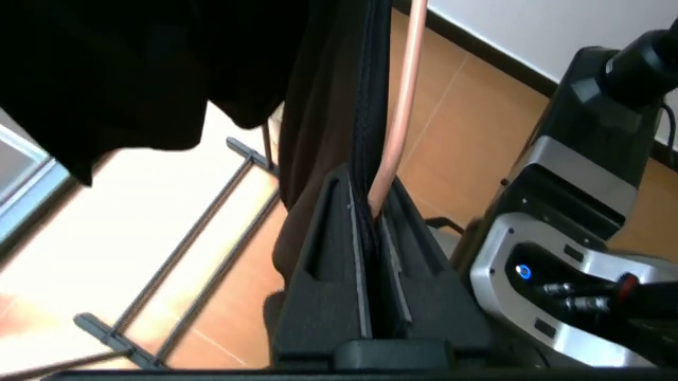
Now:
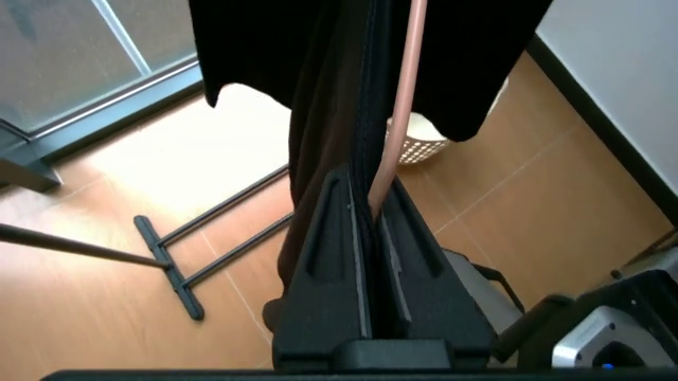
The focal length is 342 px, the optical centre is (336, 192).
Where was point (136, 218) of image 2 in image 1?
[76, 319]
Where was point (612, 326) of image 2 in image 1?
[511, 230]
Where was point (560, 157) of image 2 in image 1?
[461, 91]
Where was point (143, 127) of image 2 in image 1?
[47, 224]
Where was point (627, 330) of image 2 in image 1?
[525, 227]
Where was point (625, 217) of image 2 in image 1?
[535, 122]
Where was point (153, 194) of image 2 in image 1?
[85, 286]
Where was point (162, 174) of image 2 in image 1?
[87, 262]
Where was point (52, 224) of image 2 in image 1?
out of view
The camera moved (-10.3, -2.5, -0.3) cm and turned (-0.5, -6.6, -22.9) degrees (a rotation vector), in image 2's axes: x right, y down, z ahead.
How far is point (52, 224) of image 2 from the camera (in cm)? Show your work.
Same point in image 1: out of view, so can't triangulate
Depth by eye ≈ 118.6 cm
